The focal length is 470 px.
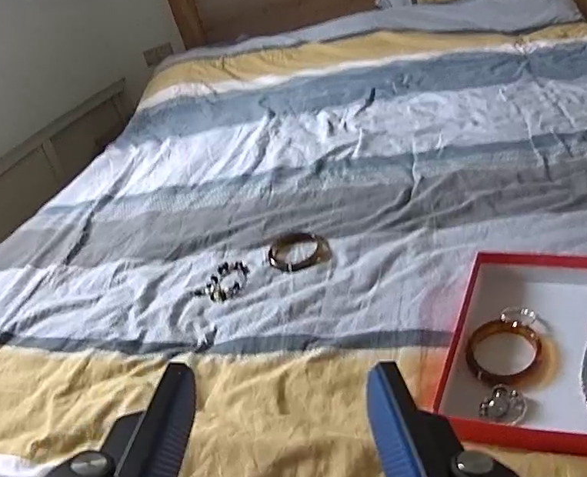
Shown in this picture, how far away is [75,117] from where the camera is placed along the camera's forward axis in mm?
1995

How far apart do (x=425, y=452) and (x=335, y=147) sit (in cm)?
86.8

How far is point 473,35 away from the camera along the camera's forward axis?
4.628ft

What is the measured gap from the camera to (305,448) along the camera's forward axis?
36.9cm

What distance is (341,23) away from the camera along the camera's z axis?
5.328ft

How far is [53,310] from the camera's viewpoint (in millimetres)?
681

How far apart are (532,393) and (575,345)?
69mm

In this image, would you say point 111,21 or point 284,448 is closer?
point 284,448

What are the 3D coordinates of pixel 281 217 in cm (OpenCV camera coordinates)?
(-1.8, -3.3, 73.5)

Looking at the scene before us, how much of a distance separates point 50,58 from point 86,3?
43.3 cm

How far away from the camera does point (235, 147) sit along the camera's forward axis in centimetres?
107.0

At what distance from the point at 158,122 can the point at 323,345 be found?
123.1cm

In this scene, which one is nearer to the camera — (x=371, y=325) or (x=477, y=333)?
(x=477, y=333)

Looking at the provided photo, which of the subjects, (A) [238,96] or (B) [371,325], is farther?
(A) [238,96]

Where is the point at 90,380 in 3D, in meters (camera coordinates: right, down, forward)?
(-0.252, 0.176, 0.531)

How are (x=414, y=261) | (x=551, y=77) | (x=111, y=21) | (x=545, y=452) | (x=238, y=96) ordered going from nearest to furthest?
1. (x=545, y=452)
2. (x=414, y=261)
3. (x=551, y=77)
4. (x=238, y=96)
5. (x=111, y=21)

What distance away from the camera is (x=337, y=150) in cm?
89.6

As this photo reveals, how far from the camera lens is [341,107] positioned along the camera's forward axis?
3.701 ft

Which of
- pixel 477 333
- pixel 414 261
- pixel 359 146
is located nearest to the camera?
pixel 477 333

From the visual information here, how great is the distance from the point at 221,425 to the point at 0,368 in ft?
1.33

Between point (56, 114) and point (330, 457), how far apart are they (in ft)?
6.63

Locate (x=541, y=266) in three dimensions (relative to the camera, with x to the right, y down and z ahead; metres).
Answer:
(0.263, 0.028, 0.450)

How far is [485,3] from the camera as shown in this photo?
1.47m
